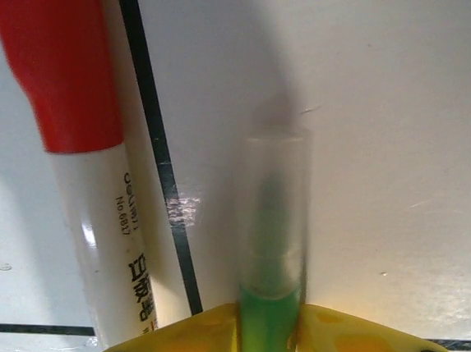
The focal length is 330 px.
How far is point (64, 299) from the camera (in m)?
0.101
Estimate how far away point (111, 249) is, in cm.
7.4
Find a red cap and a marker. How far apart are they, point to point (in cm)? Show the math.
Red cap: at (55, 45), depth ≈ 5.8 cm
Marker: at (271, 201), depth ≈ 7.6 cm
Difference across the image ≈ 4.9 cm
Depth difference = 7.6 − 5.8 = 1.8 cm
Distance = √(difference across the image² + depth difference²) = √(4.9² + 1.8²) = 5.2 cm
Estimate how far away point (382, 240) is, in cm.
7.8
